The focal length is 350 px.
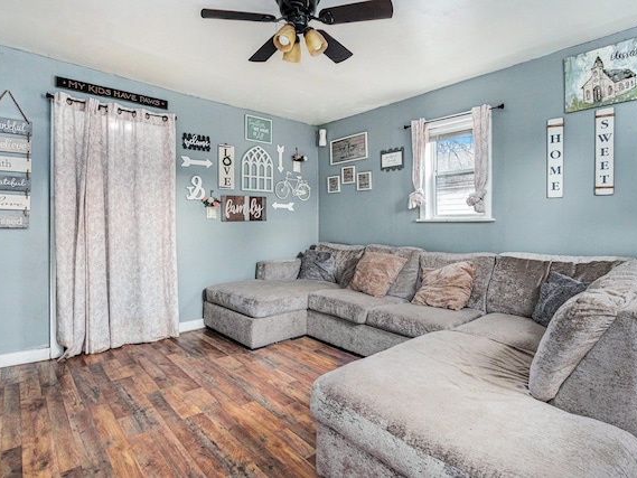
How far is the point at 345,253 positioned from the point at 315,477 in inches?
111

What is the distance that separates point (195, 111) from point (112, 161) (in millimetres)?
1105

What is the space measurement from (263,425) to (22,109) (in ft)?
10.3

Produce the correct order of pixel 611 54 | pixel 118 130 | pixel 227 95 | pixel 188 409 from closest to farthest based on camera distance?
pixel 188 409
pixel 611 54
pixel 118 130
pixel 227 95

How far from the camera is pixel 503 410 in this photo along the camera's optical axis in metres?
1.32

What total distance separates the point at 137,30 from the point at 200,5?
2.10ft

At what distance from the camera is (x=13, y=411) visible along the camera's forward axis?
6.97ft

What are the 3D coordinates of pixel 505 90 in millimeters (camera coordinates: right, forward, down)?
(1675, 3181, -1337)

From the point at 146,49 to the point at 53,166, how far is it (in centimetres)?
127

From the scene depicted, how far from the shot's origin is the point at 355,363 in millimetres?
1768

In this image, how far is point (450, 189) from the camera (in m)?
3.67

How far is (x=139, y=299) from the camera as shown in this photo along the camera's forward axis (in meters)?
3.35

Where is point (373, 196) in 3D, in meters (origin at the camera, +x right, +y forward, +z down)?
(0.67, 4.30, -0.52)

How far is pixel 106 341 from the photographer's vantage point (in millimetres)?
3147

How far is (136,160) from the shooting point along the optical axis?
334 centimetres

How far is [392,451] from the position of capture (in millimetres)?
1261

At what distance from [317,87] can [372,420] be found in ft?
10.5

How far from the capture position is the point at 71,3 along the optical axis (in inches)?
86.2

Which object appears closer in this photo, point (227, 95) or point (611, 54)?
point (611, 54)

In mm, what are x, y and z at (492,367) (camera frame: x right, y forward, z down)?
(857, 1752, 638)

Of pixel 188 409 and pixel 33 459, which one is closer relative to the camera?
pixel 33 459

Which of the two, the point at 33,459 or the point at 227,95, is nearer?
the point at 33,459

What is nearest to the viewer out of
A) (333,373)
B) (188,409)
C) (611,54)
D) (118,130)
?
(333,373)
